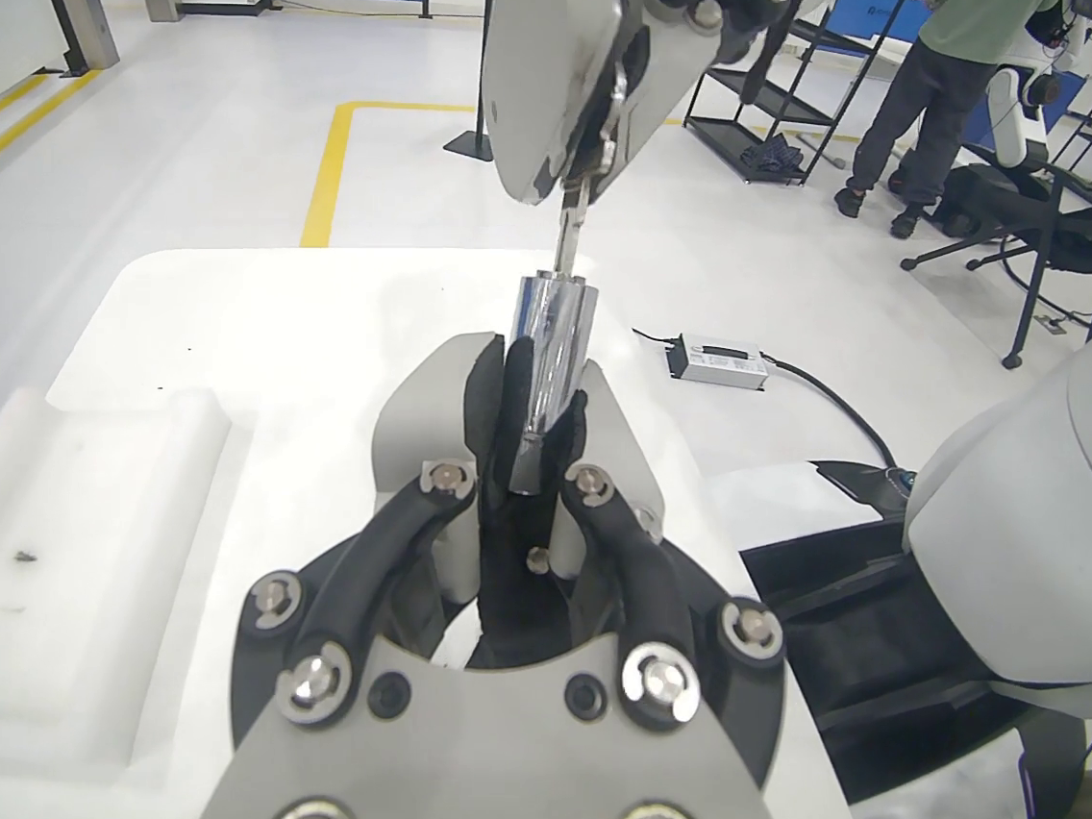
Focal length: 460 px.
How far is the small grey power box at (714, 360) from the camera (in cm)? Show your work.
True span ≈ 29.6 cm
Opposite edges: (666, 353), (767, 368)
Apparent span = √((767 − 666)² + (368 − 353)²) = 102 px
Depth = focal length × true span ÷ apparent span = 460 × 29.6 ÷ 102 = 133.5 cm
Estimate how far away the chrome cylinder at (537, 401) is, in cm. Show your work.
True span ≈ 5.3 cm
Opposite edges: (521, 493), (561, 276)
Apparent span = √((561 − 521)² + (493 − 276)²) = 221 px
Depth = focal length × true span ÷ apparent span = 460 × 5.3 ÷ 221 = 11.0 cm
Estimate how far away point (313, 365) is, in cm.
46.3
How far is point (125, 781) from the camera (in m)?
0.240
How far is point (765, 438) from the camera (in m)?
1.267
